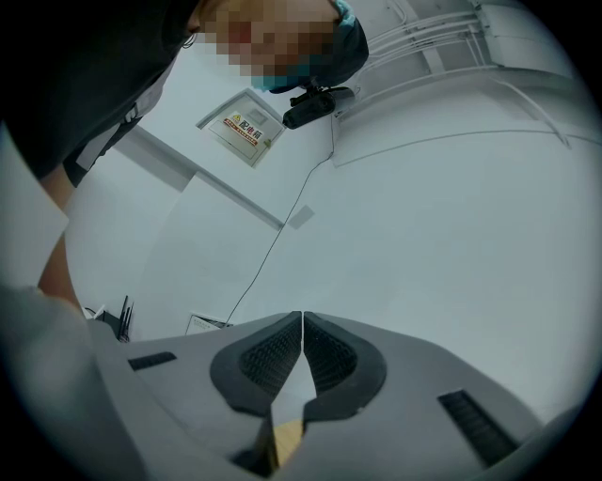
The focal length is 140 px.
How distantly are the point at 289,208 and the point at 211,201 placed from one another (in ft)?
1.751

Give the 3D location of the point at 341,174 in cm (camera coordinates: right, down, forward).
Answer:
(31.0, -51.6, 104.3)

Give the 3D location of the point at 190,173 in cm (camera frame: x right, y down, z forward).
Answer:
(-71.2, -42.1, 71.6)

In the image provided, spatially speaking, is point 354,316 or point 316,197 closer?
point 354,316

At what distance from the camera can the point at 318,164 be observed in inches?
47.63

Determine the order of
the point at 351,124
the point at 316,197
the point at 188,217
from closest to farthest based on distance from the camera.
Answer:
the point at 188,217
the point at 316,197
the point at 351,124

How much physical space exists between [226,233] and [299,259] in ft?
1.632

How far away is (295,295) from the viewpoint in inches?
30.65

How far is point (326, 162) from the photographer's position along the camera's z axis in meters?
1.182

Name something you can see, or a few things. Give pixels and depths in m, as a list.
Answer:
- small framed notice (243, 127): 0.807 m
- plain white wall (422, 234): 0.466 m

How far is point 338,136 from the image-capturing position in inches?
55.31

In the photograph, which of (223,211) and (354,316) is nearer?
(354,316)

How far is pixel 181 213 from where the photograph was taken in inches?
25.52

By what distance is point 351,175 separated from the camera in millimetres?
953

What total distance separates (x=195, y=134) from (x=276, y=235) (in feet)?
2.819

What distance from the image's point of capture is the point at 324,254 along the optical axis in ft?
2.583

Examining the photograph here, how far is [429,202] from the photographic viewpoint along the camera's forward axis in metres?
0.489

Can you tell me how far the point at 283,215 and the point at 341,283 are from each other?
628 millimetres
